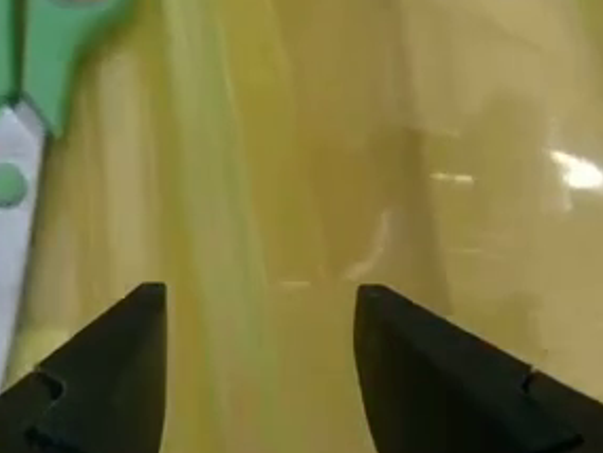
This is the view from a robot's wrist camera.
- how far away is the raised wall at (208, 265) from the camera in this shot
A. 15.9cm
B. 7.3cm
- A.
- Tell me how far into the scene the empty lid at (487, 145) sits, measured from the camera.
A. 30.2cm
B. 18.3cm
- B.
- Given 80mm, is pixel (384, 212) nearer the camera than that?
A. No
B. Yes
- A.
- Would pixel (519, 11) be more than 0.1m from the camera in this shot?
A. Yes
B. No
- A.
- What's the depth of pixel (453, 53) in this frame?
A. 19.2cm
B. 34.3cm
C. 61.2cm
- A.
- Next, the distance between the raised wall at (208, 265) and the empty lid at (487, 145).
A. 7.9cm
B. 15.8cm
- A.
